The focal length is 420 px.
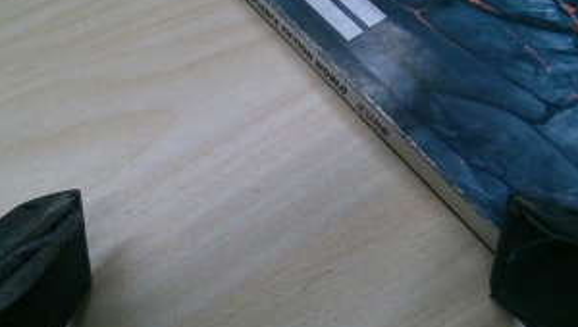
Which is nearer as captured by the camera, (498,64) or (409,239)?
(409,239)

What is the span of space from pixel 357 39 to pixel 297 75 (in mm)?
20

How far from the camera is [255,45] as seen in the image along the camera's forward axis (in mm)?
129

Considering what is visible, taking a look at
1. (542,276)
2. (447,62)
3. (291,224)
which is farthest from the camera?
(447,62)

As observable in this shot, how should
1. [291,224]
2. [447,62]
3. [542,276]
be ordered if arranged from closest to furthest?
1. [542,276]
2. [291,224]
3. [447,62]

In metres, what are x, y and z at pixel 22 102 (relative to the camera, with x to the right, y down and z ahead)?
(-0.076, -0.018, 0.114)

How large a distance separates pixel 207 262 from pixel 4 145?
6.6 cm

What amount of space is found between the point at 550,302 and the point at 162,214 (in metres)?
0.081

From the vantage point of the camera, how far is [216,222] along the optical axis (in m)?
0.100

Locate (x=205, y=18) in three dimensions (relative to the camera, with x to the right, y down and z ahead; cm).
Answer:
(-2.7, -4.6, 13.3)

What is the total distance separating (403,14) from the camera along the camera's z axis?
13.2 centimetres

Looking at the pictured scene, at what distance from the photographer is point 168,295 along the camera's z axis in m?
0.090

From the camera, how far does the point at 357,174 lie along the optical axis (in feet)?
0.359

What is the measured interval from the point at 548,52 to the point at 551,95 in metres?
0.015

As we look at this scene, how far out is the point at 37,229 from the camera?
0.217 ft

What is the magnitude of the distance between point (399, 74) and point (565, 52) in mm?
50

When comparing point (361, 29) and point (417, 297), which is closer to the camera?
point (417, 297)

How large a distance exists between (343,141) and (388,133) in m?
0.012

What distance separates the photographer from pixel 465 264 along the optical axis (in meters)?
0.099

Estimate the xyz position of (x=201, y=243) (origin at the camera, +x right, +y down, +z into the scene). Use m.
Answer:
(-0.021, 0.019, 0.097)

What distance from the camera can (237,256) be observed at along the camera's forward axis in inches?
3.76

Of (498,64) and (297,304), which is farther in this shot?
(498,64)

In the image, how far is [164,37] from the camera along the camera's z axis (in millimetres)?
128
